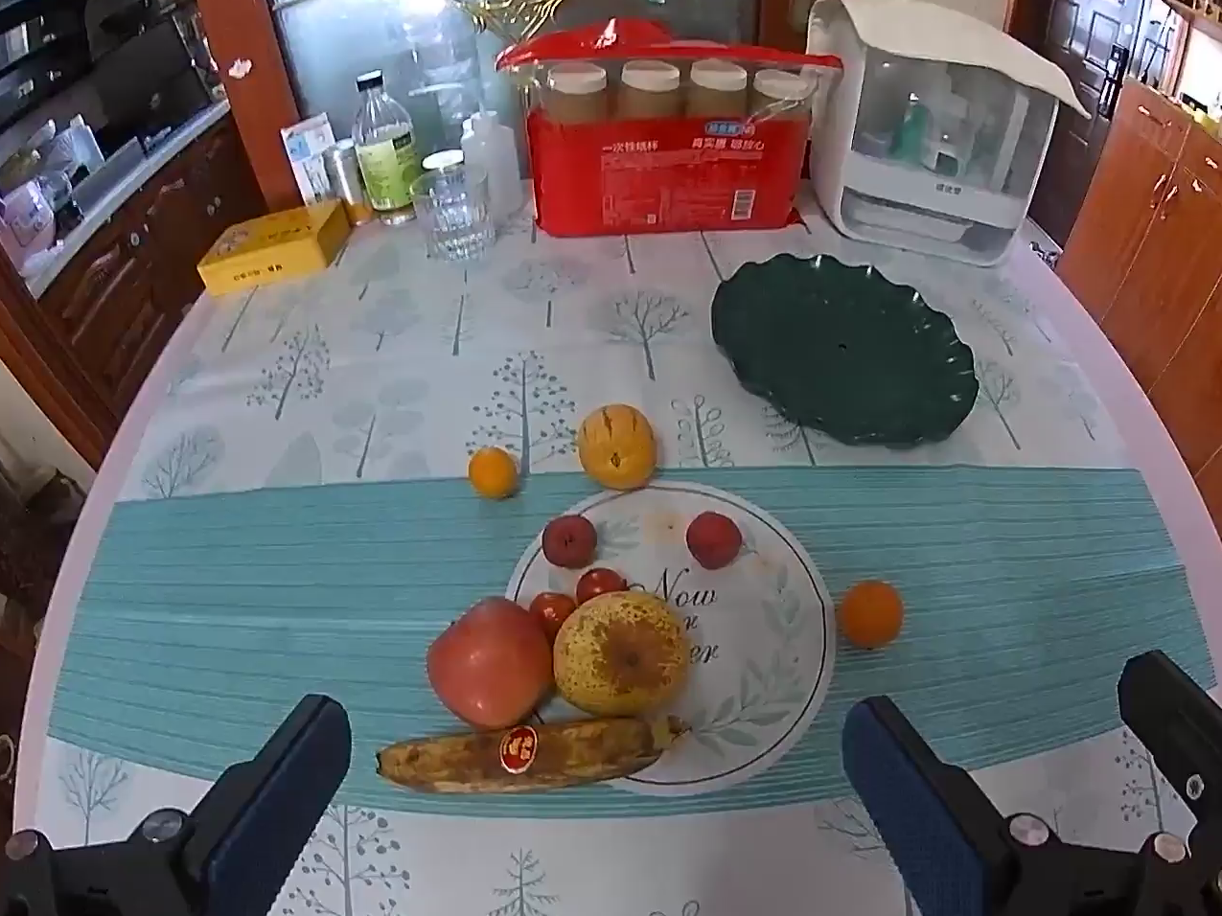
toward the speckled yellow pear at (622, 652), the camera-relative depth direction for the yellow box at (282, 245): closer
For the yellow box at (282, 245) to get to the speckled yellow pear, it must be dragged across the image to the right.
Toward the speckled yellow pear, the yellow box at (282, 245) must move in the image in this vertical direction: down.
